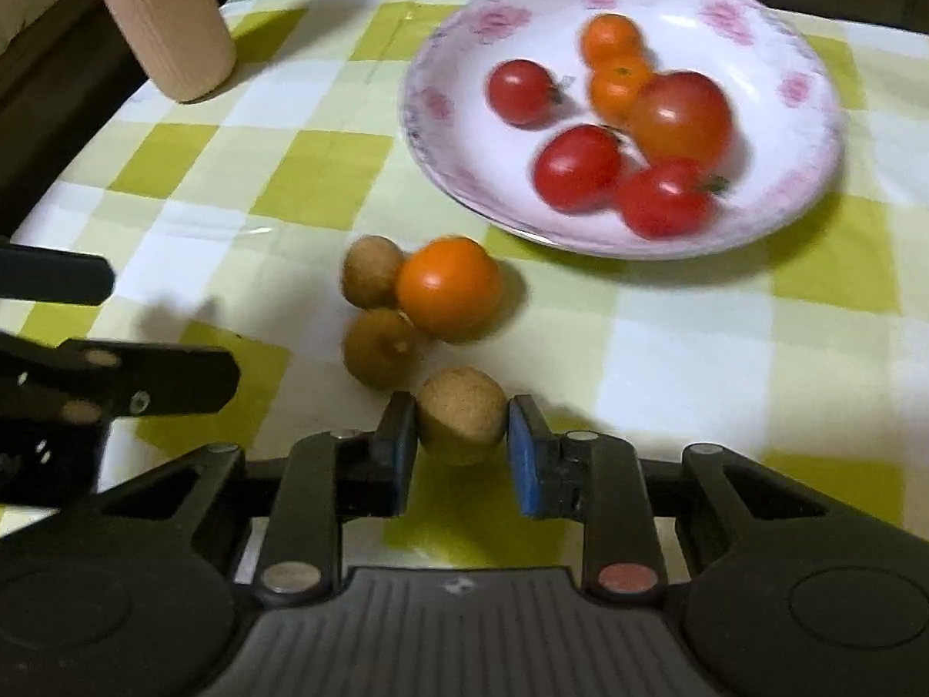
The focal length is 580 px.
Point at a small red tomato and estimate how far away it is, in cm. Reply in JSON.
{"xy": [575, 172], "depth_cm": 19.5}
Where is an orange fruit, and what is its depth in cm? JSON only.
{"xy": [451, 283], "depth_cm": 18.4}
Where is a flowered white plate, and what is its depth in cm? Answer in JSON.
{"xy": [694, 22], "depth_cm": 24.5}
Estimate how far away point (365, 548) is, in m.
0.164
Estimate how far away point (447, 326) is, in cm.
18.8
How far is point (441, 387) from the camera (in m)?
0.138
